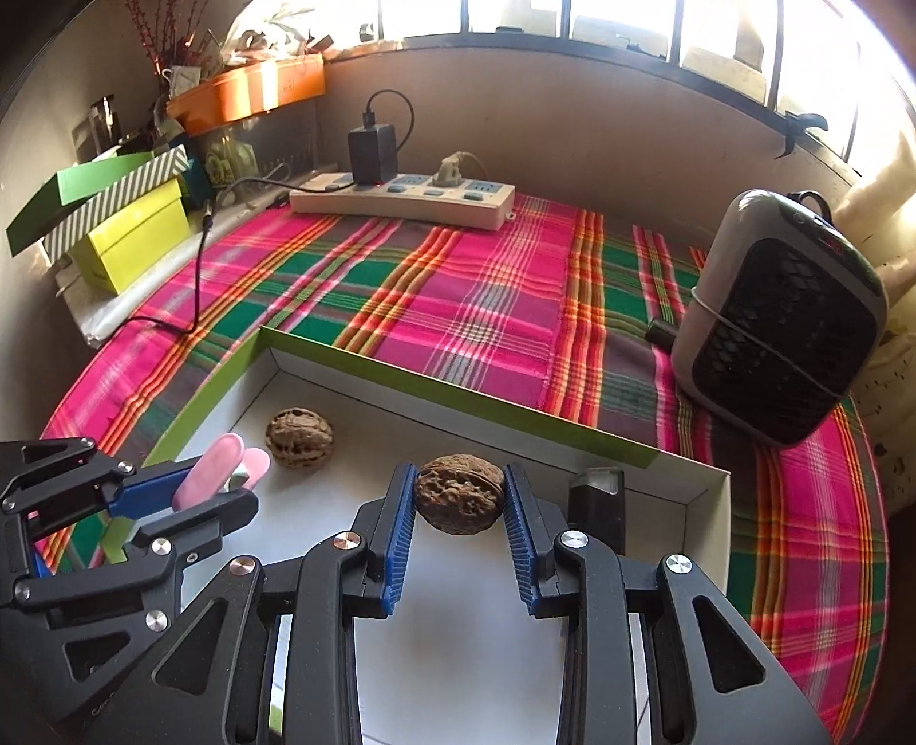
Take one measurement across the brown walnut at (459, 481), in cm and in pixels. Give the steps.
Real size ≈ 2.7 cm
Edge pixels: (459, 453), (459, 535)
Size in pixels = 535 - 453 = 82 px
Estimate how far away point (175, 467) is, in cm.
10.7
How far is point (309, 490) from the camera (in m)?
0.147
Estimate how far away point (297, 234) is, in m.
0.315
